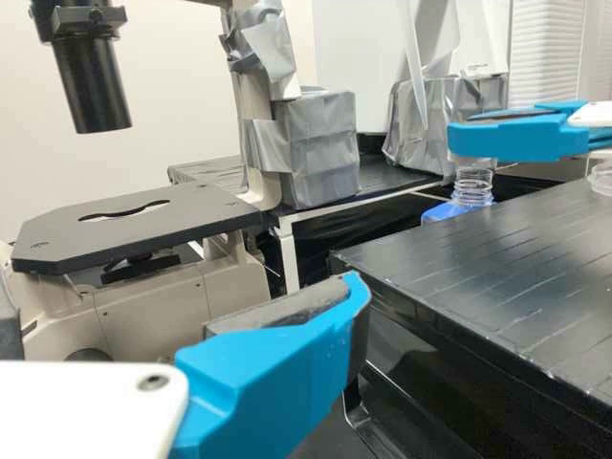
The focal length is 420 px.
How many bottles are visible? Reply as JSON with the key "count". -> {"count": 1}
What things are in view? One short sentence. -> A microscope, black-covered tables, a clear bottle, objects wrapped in grey tape, and blue and white gripper fingers.
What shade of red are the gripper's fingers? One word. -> Blue
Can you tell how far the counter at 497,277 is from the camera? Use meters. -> 0.253 m
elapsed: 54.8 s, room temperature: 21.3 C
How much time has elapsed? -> 54.8 seconds
